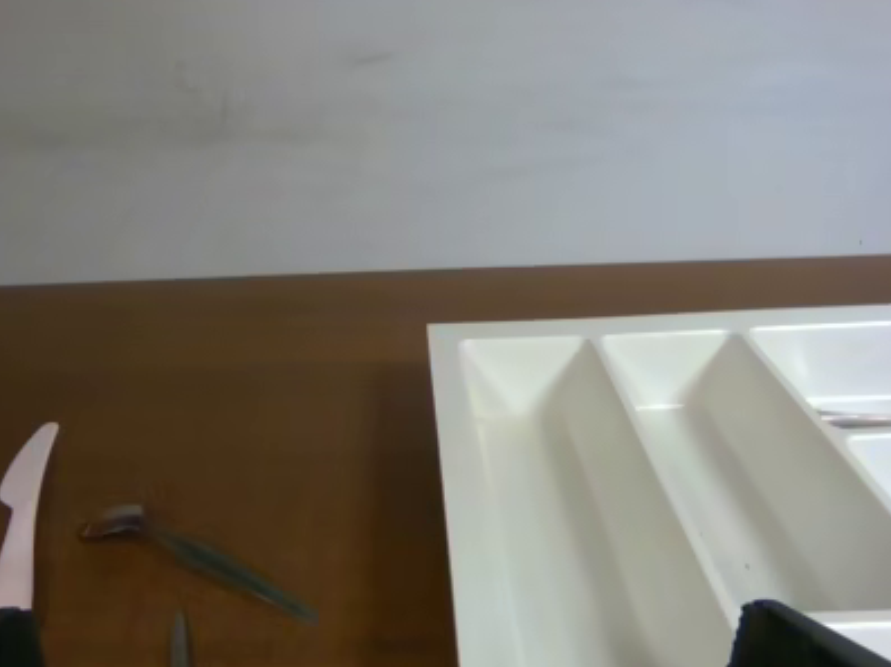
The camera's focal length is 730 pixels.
> Which way does the knife at (10, 589) travel if it's shoved outward, away from the photo's middle, right or left?
1. left
2. right
1
> Would the knife at (10, 589) sit on the left once the photo is rotated through 180 degrees?
1. yes
2. no
2
